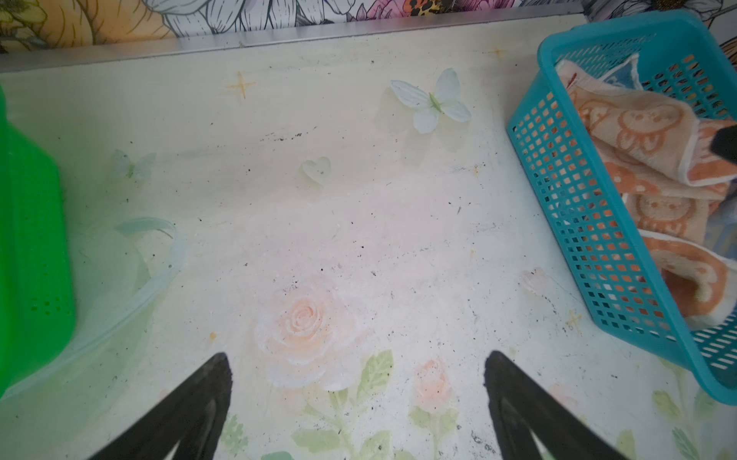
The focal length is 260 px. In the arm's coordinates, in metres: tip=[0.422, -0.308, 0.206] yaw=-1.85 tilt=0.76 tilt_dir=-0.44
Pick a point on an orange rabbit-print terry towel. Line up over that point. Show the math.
Orange rabbit-print terry towel: at (651, 138)
Spot straight below the gripper: (329, 325)
Gap right in the picture ≈ 0.344 m
Gap up in the picture ≈ 0.183 m
Picture right, in the arm's axes = (cos(yaw), sin(yaw)) = (cos(-1.85), sin(-1.85)) = (-0.276, -0.961)
Picture up, in the arm's axes = (-sin(yaw), cos(yaw)) = (0.961, -0.276)
Move = gap right × picture right + gap up × picture up = 0.344 × (-0.276, -0.961) + 0.183 × (0.961, -0.276) = (0.081, -0.381) m
Goal = tip + move = (0.422, -0.308) + (0.081, -0.381) = (0.503, -0.689) m
Distance to move = √(0.081² + (-0.381)²) = 0.390 m
Lined up already (within 0.02 m)? 0.390 ≥ 0.02, so no
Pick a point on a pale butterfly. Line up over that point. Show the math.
Pale butterfly: at (136, 170)
Spot straight below the gripper: (329, 325)
Gap right in the picture ≈ -0.209 m
Gap up in the picture ≈ 0.150 m
Picture right, in the arm's axes = (cos(yaw), sin(yaw)) = (cos(-1.85), sin(-1.85)) = (-0.276, -0.961)
Picture up, in the arm's axes = (-sin(yaw), cos(yaw)) = (0.961, -0.276)
Move = gap right × picture right + gap up × picture up = -0.209 × (-0.276, -0.961) + 0.150 × (0.961, -0.276) = (0.202, 0.159) m
Goal = tip + move = (0.422, -0.308) + (0.202, 0.159) = (0.624, -0.149) m
Distance to move = √(0.202² + 0.159²) = 0.257 m
Lined up already (within 0.02 m)? 0.257 ≥ 0.02, so no
